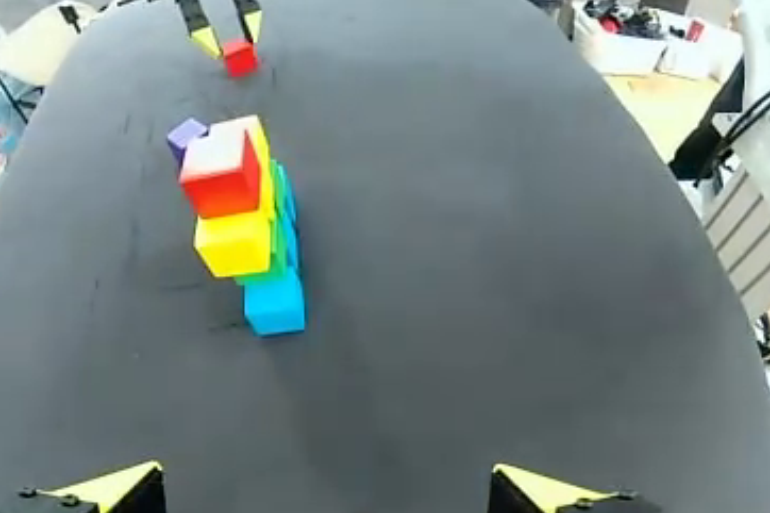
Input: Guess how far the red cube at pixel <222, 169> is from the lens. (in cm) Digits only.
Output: 19
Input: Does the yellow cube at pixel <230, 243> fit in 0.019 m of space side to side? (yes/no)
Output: no
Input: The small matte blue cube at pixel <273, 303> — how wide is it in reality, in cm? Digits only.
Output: 3
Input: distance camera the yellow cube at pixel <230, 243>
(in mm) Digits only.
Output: 208
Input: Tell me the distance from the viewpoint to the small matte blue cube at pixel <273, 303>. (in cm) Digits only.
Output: 26
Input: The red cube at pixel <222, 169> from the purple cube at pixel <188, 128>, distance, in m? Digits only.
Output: 0.19
